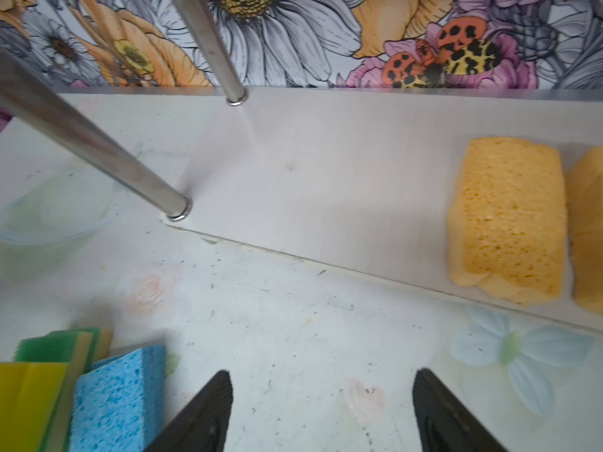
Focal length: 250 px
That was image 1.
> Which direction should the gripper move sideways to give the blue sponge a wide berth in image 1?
right
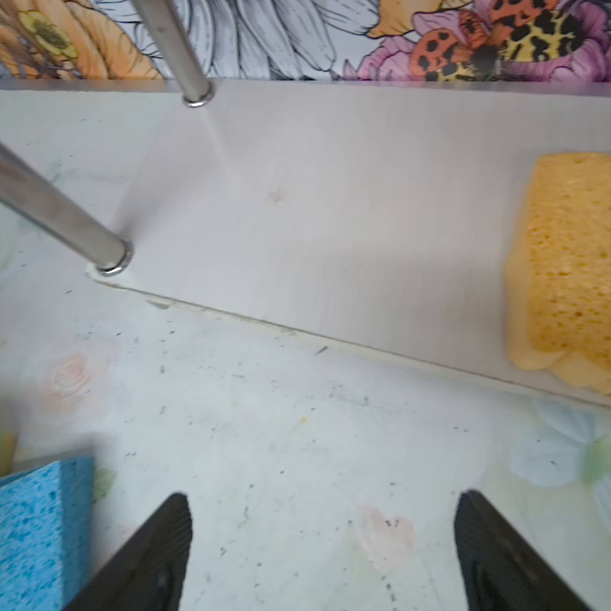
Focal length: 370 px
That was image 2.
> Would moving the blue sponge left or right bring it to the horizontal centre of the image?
right
